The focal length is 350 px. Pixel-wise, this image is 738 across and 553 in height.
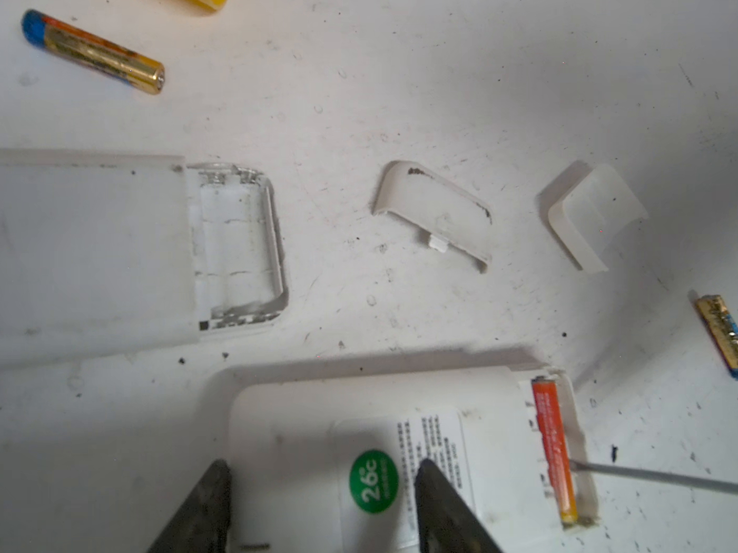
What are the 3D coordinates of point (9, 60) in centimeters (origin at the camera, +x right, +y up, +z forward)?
(-11.8, 6.6, 10.1)

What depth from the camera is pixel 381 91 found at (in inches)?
6.48

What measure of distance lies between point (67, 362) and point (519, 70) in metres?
0.250

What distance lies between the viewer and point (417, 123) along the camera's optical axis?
0.553 feet

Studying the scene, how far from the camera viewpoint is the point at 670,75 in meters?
0.296

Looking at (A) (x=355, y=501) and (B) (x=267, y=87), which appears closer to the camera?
(A) (x=355, y=501)

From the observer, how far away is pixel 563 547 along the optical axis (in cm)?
14.2

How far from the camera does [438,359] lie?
0.139m

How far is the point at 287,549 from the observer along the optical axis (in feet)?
0.287

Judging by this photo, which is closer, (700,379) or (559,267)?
(559,267)

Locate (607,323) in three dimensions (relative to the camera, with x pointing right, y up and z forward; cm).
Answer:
(11.0, -2.1, 18.4)

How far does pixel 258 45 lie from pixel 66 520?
6.44 inches

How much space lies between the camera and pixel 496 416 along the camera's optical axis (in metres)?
0.124

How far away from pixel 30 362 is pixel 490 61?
238 mm

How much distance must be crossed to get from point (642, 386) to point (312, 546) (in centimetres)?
16.7

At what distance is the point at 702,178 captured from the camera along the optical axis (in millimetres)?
266

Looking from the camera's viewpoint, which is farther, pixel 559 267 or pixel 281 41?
pixel 559 267

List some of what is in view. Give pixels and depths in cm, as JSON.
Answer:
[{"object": "small white remote control", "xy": [299, 419], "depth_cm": 9.9}]
